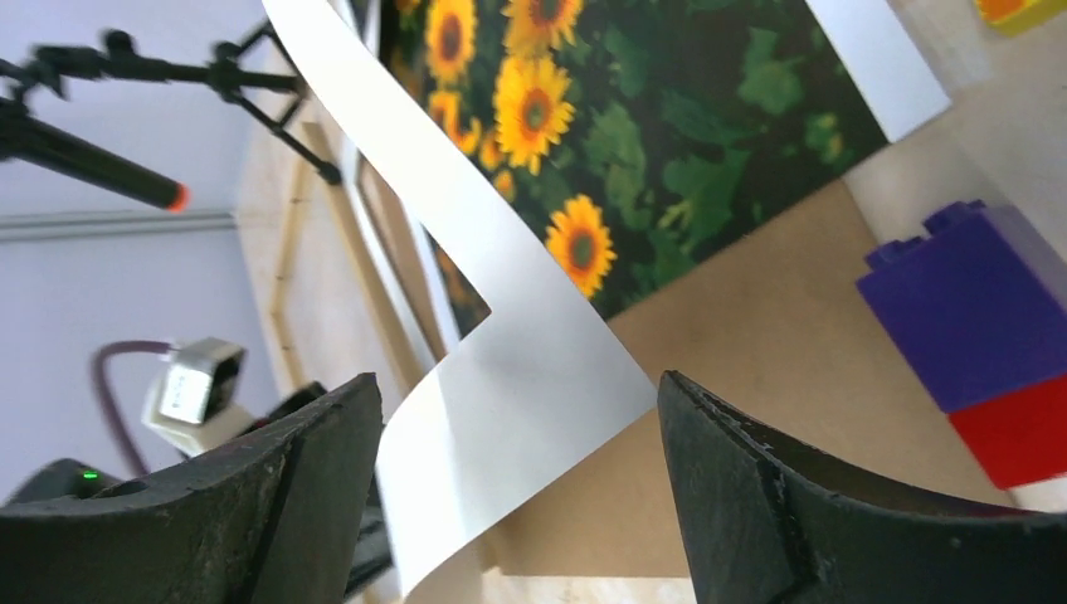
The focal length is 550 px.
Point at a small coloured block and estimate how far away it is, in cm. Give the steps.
Position in the image: (965, 288)
Opposite edges: (927, 219), (1029, 385)
Apparent size = sqrt((1029 - 927)^2 + (385 - 219)^2) = 195 px
Actual size: about 4.5 cm
Distance from the camera = focal length * actual size / apparent size = 550 * 4.5 / 195 = 12.7 cm
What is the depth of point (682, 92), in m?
0.208
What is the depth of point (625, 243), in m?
0.242
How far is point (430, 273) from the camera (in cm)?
39.3
